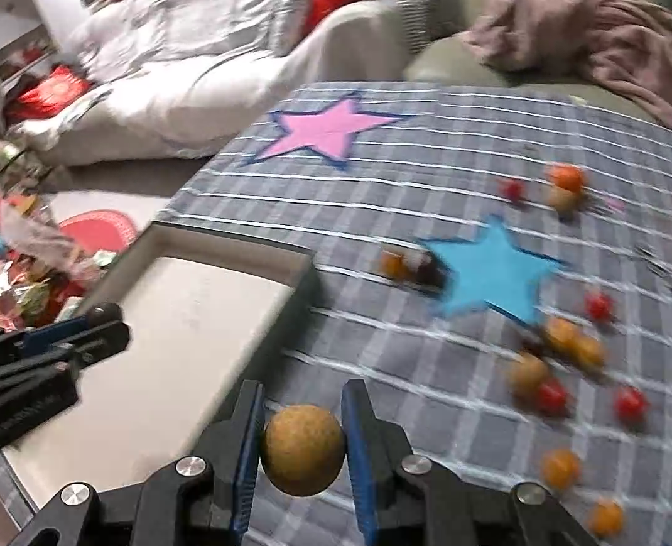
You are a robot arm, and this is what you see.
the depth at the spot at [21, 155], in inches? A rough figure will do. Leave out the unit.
71
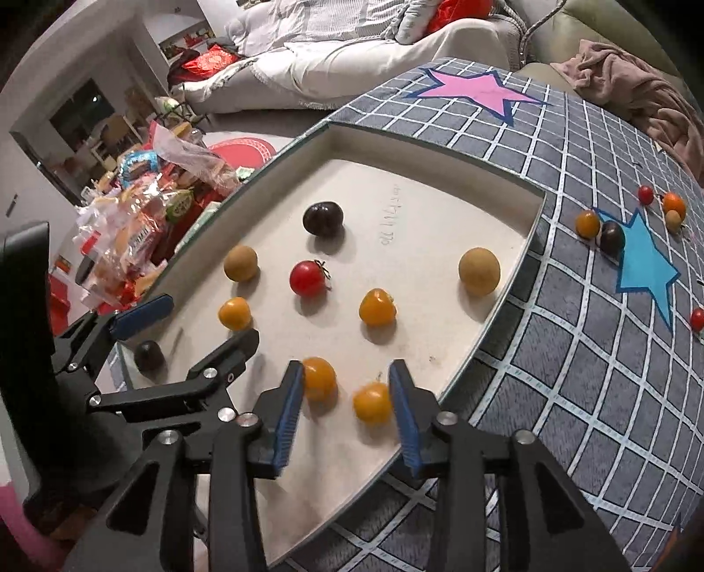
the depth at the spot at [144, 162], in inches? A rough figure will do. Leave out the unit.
22
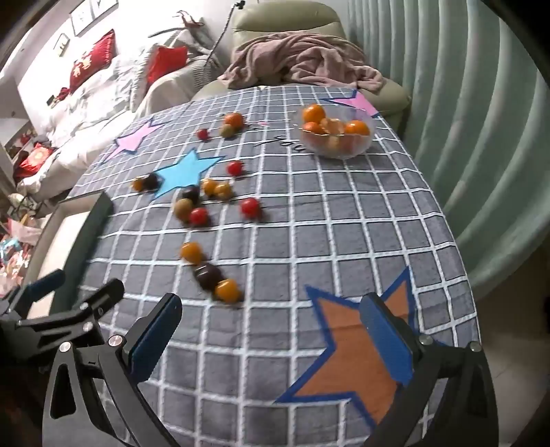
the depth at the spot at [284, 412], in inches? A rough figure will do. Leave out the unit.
5
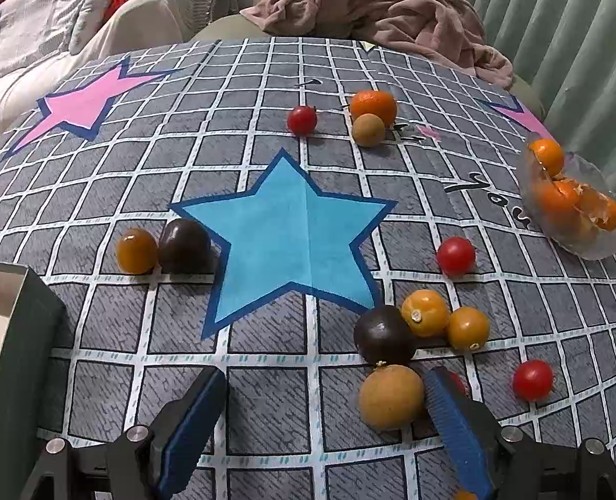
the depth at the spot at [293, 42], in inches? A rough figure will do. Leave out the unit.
15
